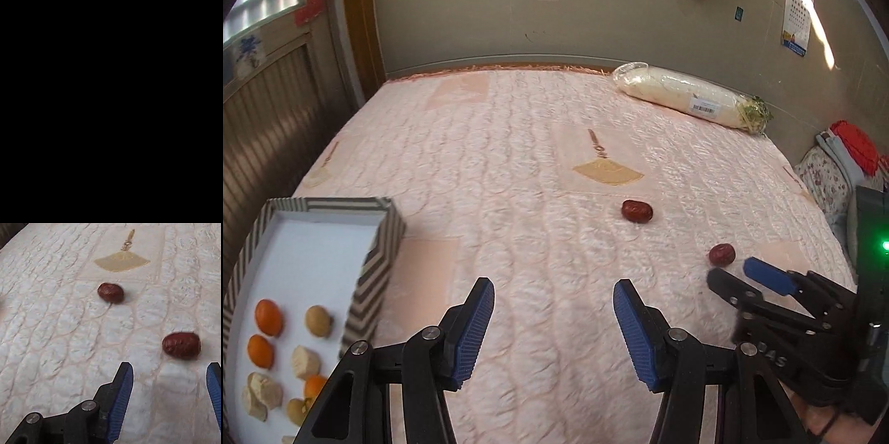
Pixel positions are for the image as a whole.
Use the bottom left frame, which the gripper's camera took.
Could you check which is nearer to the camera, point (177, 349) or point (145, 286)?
point (177, 349)
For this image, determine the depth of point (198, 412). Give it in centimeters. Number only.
11.2
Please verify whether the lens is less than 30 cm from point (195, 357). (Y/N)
Y
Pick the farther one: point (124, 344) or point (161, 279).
point (161, 279)
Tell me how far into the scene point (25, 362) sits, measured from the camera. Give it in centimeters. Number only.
18.9
